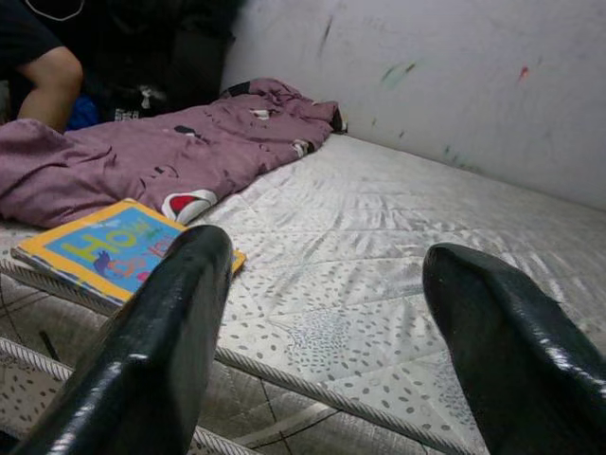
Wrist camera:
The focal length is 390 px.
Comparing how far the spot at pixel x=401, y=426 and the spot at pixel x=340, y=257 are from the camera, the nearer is the spot at pixel x=401, y=426.
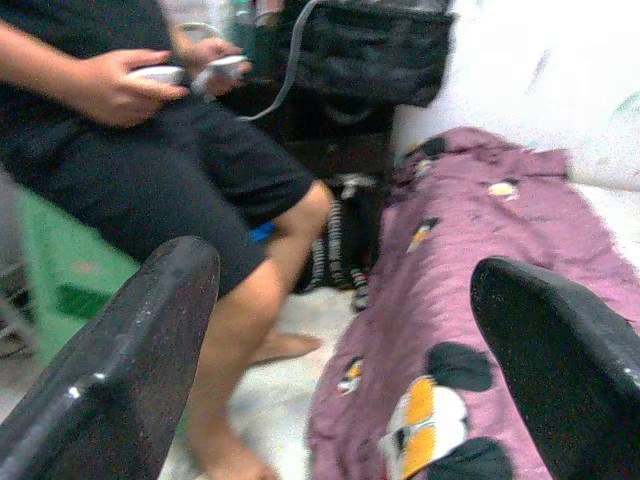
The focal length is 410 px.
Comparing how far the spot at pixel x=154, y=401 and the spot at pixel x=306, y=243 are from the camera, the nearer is the spot at pixel x=154, y=401.
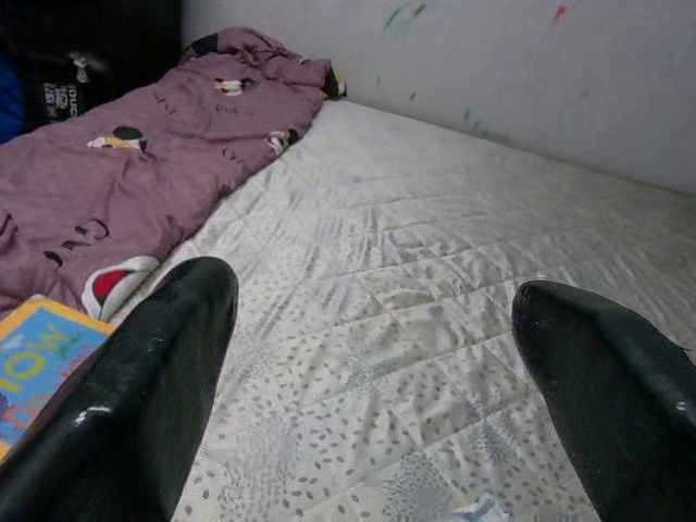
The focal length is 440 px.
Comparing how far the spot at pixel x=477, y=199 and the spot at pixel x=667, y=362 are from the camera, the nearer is the spot at pixel x=667, y=362.
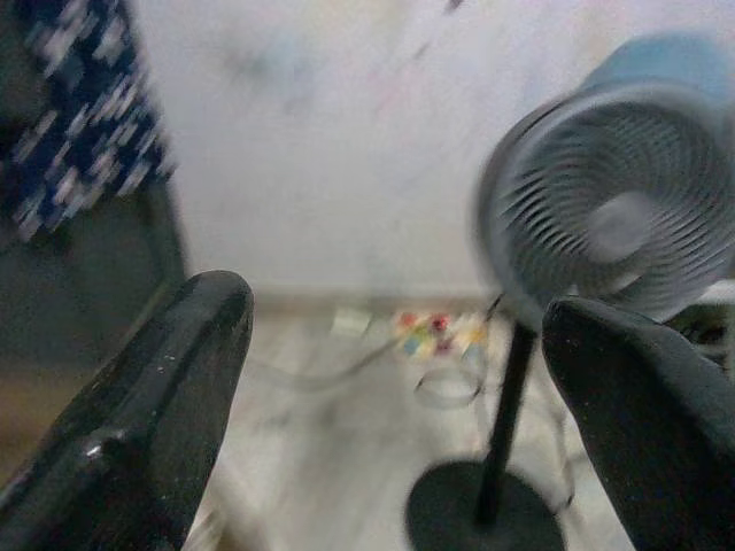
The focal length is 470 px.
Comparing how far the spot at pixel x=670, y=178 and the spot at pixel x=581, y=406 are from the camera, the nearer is the spot at pixel x=581, y=406.
